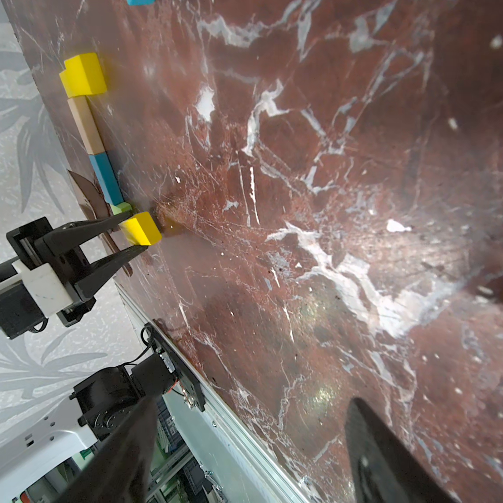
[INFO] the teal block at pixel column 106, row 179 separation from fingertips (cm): 34.5
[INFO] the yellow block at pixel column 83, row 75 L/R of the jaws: left
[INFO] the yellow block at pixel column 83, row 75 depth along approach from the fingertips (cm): 23.3
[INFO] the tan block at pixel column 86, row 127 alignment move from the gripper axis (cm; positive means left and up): 19.2, 4.3
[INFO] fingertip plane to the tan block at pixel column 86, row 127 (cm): 29.5
